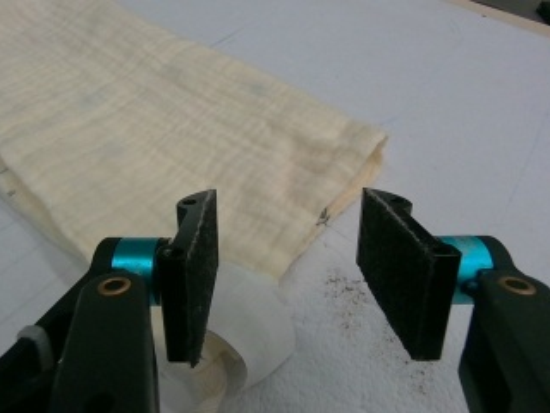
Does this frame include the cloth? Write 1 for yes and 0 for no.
1
